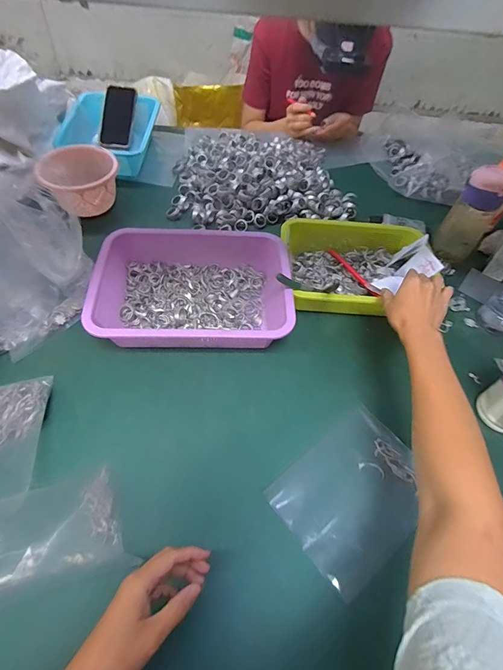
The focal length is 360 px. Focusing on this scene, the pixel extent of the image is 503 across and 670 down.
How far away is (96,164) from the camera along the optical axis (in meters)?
0.701

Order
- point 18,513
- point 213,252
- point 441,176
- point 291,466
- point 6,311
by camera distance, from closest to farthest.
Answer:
point 18,513, point 291,466, point 6,311, point 213,252, point 441,176

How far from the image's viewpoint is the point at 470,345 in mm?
620

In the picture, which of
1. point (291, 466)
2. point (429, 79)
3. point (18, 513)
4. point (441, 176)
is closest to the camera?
point (18, 513)

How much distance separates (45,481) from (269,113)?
1.113 m

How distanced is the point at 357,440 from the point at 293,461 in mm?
96

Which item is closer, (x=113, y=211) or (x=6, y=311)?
(x=6, y=311)

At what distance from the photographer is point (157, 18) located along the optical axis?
1506 mm

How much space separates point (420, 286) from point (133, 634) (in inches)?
18.91

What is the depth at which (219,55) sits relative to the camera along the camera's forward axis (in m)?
1.585

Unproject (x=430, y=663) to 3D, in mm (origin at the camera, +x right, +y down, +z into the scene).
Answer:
(107, 195, 216)

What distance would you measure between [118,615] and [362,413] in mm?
373

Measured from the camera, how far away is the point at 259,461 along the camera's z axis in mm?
494

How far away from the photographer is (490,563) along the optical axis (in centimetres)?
25.9

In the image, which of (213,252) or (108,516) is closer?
(108,516)

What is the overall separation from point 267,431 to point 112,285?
13.17 inches

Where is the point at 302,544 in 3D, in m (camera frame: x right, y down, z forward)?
(0.060, 0.248, 0.429)

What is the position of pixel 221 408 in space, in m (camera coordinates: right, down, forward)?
(-0.044, 0.106, 0.527)

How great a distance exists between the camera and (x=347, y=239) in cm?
71.8

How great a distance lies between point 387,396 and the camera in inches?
21.80

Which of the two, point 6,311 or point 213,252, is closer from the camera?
point 6,311

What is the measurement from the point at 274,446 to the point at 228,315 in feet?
0.735

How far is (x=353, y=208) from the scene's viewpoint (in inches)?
31.42
